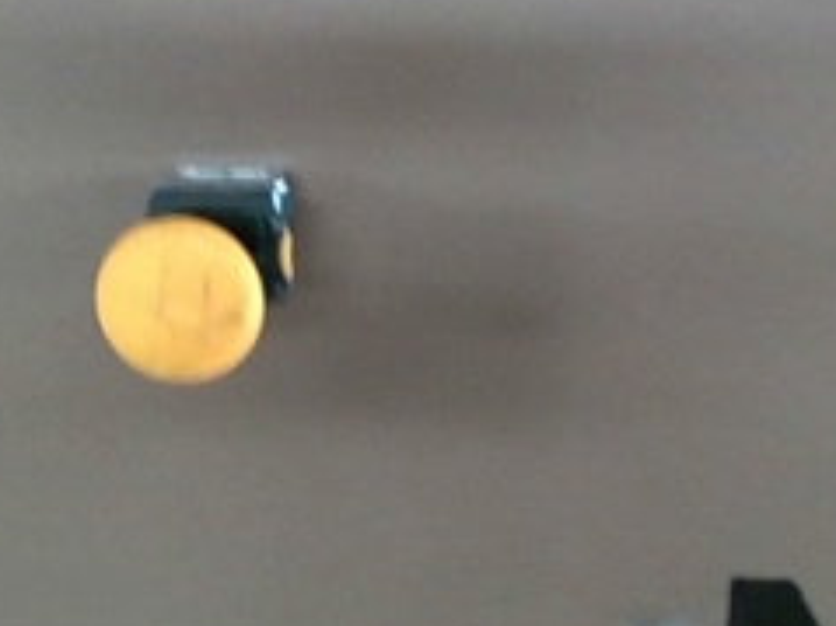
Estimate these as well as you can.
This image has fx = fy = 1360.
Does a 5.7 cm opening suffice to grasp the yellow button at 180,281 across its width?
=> yes
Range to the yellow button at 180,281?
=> 0.315 m
